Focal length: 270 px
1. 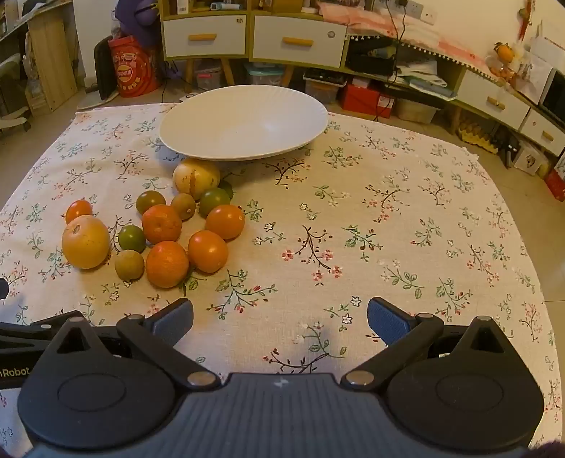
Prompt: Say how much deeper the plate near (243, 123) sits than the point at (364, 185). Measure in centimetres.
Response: 5.9 centimetres

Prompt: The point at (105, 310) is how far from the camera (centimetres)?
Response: 18.6 centimetres

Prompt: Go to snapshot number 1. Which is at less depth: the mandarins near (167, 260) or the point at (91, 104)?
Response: the mandarins near (167, 260)

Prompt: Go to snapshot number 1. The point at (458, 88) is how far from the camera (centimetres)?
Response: 87.7 centimetres

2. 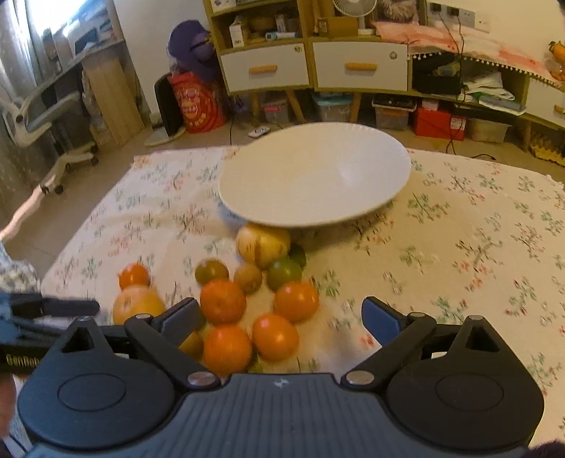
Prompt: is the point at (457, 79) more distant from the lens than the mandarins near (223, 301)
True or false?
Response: true

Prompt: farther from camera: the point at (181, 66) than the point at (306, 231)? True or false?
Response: true

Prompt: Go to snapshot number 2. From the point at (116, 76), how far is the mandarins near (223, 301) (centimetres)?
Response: 185.0 centimetres

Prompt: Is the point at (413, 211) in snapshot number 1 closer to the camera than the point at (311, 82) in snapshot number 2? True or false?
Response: true

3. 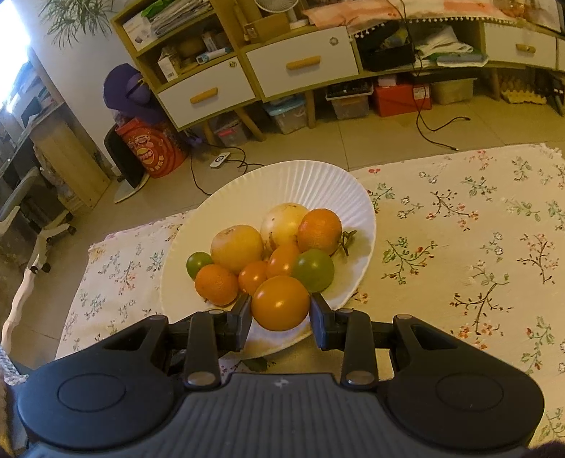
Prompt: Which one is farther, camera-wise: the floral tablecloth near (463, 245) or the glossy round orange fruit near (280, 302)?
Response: the floral tablecloth

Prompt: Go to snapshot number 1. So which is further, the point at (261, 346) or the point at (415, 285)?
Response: the point at (415, 285)

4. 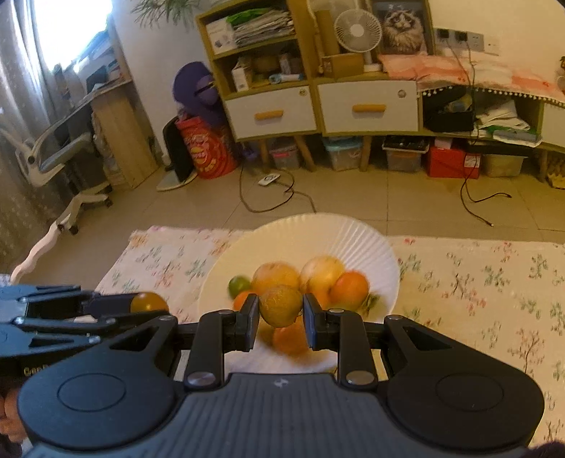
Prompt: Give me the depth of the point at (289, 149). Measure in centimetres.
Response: 113.7 centimetres

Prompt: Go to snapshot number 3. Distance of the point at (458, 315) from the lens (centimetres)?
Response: 16.3 centimetres

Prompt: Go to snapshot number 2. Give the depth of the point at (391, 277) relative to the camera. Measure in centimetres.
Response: 21.4 centimetres

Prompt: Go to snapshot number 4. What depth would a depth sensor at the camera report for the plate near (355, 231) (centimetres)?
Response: 29.9 centimetres

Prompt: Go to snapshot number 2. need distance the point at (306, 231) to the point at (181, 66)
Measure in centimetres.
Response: 126.0 centimetres

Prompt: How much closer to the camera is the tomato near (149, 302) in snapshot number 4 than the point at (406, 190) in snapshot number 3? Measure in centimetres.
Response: 9.1 centimetres

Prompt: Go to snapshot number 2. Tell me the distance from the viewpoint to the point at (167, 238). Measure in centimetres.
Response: 29.7 centimetres

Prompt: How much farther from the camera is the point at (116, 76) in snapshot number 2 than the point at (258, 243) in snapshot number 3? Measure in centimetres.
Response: 106.2 centimetres

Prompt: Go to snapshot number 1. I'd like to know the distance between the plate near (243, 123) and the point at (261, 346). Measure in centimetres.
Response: 29.8 centimetres

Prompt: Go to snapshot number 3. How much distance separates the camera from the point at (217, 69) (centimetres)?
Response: 82.7 centimetres

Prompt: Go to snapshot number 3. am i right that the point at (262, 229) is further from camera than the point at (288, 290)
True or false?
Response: true

